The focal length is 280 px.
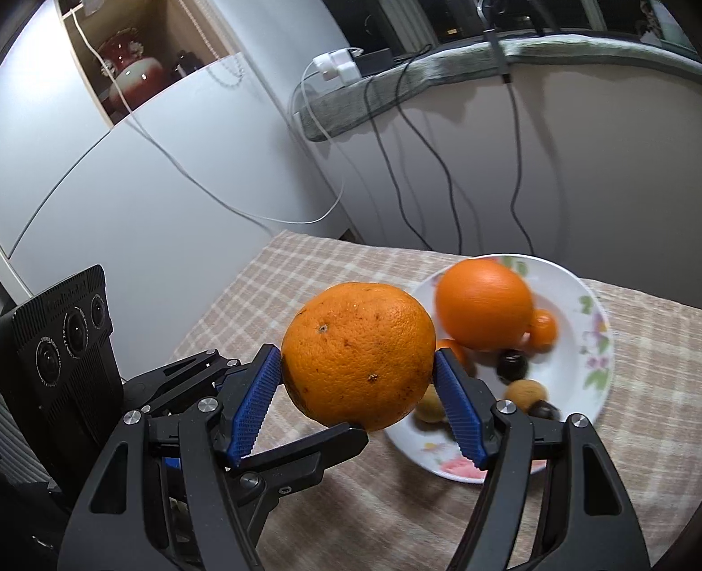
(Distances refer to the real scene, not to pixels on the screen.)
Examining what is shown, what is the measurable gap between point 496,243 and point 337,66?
417 mm

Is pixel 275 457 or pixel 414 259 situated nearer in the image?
pixel 275 457

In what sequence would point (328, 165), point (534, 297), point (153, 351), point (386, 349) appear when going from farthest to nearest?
point (328, 165) → point (153, 351) → point (534, 297) → point (386, 349)

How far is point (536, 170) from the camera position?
29.2 cm

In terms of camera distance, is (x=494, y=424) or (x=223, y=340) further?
(x=223, y=340)

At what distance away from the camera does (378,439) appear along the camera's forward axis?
190mm

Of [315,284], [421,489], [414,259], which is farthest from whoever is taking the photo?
[315,284]

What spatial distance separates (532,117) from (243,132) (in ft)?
1.646

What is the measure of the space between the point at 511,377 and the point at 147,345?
559 millimetres

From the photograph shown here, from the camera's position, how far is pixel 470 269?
173mm

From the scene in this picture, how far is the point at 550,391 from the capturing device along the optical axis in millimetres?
139

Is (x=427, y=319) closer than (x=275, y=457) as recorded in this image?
No

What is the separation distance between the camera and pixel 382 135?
418mm

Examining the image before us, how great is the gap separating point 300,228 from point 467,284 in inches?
19.38

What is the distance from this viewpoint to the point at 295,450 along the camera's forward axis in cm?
8.5

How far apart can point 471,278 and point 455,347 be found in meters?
0.049

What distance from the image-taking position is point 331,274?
36.4 centimetres

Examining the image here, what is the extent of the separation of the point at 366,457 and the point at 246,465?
0.440 feet

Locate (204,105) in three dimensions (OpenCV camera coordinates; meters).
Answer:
(-0.279, -0.339, 0.387)

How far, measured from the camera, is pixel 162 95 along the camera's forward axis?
1.056 ft

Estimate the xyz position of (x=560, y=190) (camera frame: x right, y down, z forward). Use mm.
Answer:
(290, -130, 284)

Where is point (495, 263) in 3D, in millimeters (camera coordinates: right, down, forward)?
(99, -15, 170)

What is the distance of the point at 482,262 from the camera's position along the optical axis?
174 mm
